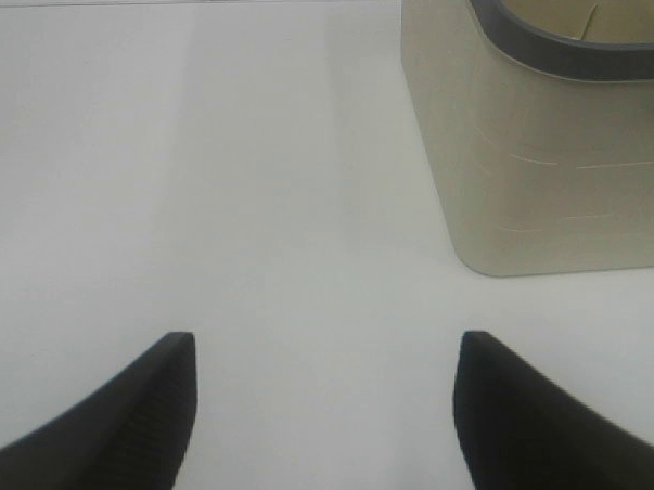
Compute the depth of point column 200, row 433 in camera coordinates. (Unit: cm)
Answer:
34.4
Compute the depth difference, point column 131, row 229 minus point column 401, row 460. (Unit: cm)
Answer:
11.4
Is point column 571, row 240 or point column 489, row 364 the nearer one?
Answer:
point column 489, row 364
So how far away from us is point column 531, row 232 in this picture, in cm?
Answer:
35.9
